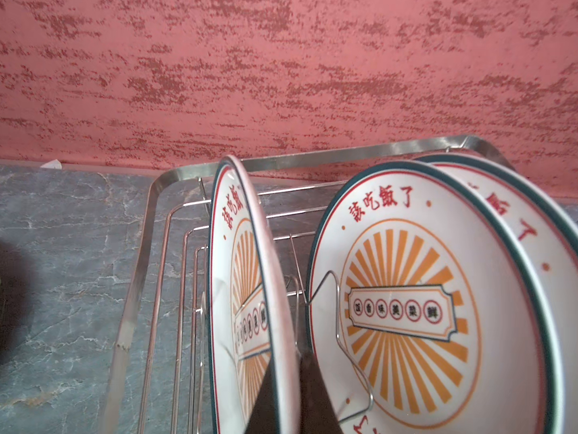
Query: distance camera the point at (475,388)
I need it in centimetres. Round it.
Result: Roughly 12cm from the viewpoint.
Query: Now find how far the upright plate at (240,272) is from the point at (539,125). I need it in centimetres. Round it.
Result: Around 37cm, point to point.
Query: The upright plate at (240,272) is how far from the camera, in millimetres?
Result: Approximately 177mm.
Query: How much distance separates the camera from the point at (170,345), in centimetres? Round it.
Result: 25cm.
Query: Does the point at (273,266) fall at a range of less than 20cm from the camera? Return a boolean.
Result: True
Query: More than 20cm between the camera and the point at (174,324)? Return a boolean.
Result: True
